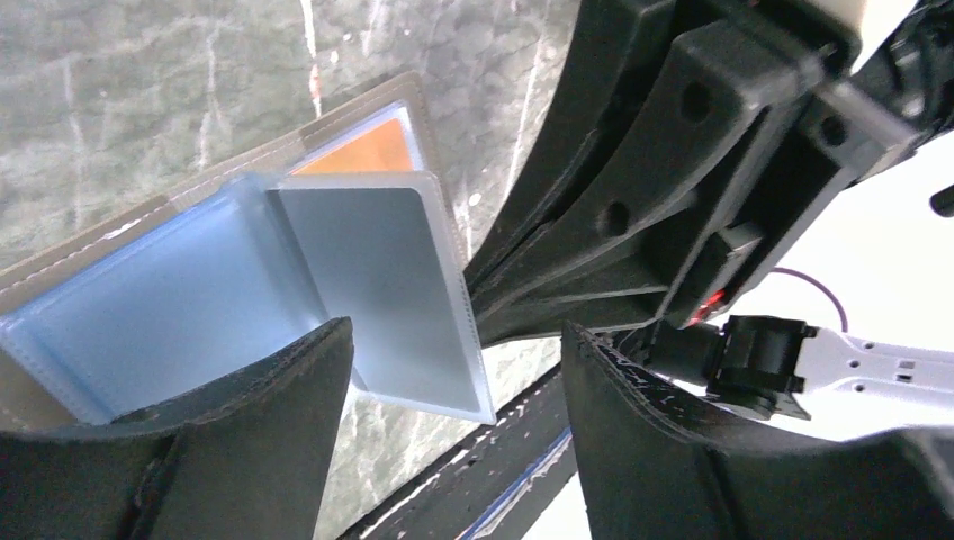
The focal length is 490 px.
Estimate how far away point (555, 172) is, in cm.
13.0
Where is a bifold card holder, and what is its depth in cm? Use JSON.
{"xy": [303, 239], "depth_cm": 15.4}
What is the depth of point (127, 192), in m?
0.124
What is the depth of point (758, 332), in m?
0.421
